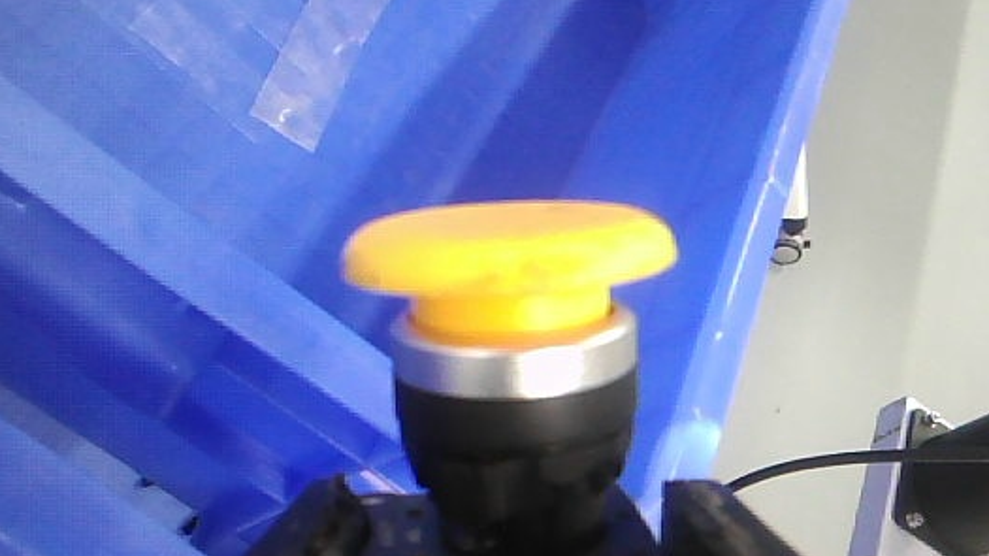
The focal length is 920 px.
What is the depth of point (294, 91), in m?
0.405
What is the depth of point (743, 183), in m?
0.289
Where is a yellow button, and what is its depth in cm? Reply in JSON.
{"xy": [494, 272], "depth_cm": 9.2}
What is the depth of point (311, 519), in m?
0.106
